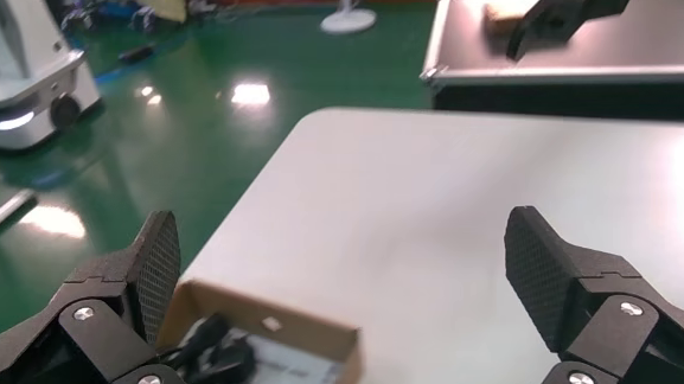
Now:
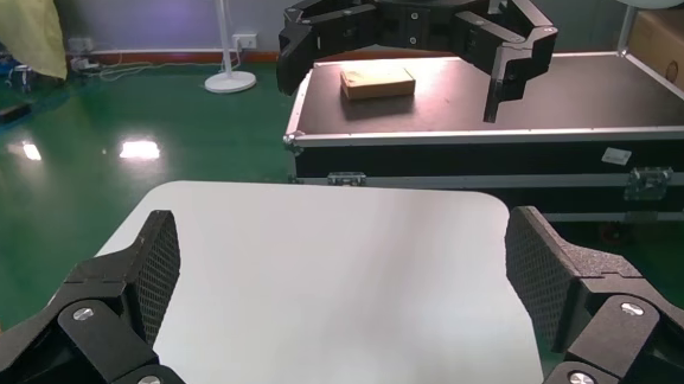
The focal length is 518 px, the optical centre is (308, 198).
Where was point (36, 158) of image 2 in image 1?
[158, 99]
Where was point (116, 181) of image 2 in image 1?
[235, 122]
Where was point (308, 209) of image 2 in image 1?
[488, 143]
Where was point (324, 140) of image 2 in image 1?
[467, 77]
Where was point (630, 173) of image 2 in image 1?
out of view
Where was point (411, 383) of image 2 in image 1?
hidden
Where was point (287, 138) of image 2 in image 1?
[424, 75]
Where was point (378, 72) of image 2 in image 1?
[527, 3]
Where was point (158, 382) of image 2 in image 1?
on the gripper
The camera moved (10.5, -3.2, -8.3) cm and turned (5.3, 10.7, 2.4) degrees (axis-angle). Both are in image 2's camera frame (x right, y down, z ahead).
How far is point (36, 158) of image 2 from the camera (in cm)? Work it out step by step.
Match in image 1: (158, 99)
Lens distortion: small
Without the rotation = (158, 99) rotated by (-5.3, -10.7, -2.4) degrees = (45, 151)
Parallax in x = 45 - 36 = 9 px, too small to triangulate
Depth ≈ 282.0 cm
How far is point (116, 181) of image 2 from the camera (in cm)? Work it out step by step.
Match in image 1: (235, 122)
Lens distortion: small
Without the rotation = (235, 122) rotated by (-5.3, -10.7, -2.4) degrees = (131, 174)
Parallax in x = 131 - 116 = 15 px
Pixels from centre = 131 - 308 = -177 px
Depth = (focal length · move right - pixels from centre · move ahead) / parallax = (518 · 10.5 - (-177) · (-8.3)) / 15 = (5439 - 1469.1) / 15 = 3969.9 / 15 = 264.7 cm
